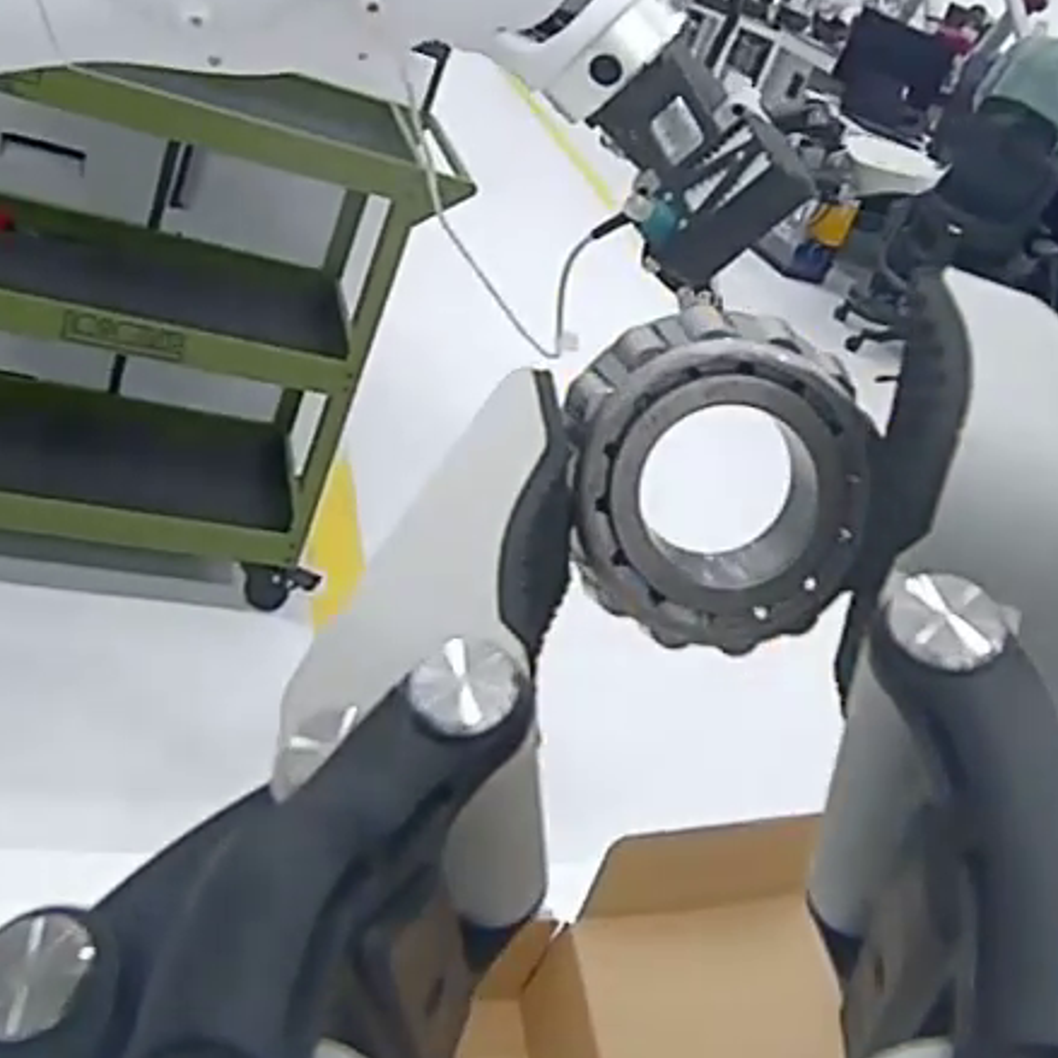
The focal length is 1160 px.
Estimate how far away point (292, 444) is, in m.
2.010
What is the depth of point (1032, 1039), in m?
0.063
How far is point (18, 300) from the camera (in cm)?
151.9
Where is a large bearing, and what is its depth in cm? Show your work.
Position in the image: (688, 365)
Edge pixels: (720, 316), (720, 649)
Span in the image = 649 − 316 = 333 px
True span ≈ 3.7 cm
Depth = focal length × true span ÷ span in the image = 1160 × 3.7 ÷ 333 = 12.9 cm
